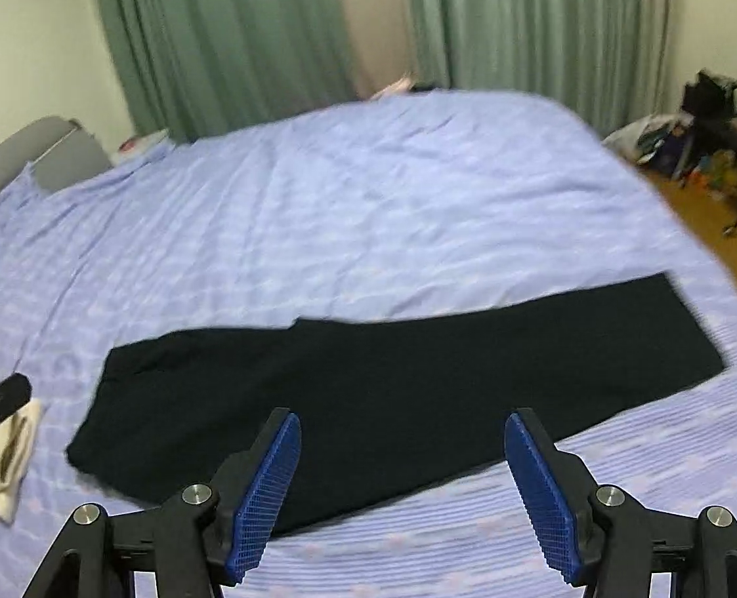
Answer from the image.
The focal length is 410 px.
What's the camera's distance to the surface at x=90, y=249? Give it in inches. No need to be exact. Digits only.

35

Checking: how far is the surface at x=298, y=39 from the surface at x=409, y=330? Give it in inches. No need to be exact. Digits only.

76

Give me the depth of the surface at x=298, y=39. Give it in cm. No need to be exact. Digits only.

180

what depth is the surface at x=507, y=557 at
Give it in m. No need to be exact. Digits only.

0.32

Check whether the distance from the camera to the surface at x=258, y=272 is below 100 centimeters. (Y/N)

Y

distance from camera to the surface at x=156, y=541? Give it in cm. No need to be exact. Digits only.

6

